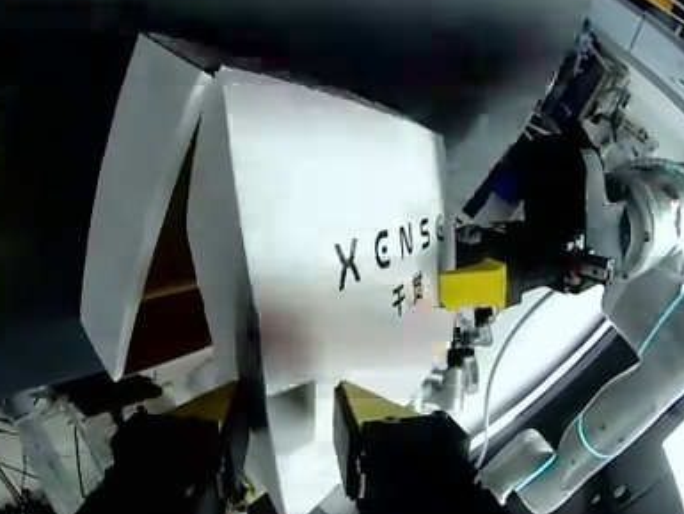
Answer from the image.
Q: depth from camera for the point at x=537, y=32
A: about 0.36 meters
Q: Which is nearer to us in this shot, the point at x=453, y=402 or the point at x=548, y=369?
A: the point at x=453, y=402
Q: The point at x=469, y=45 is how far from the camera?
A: about 0.26 meters
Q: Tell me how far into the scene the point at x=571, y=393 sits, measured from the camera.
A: about 3.94 meters
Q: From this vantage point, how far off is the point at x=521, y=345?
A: about 4.46 meters
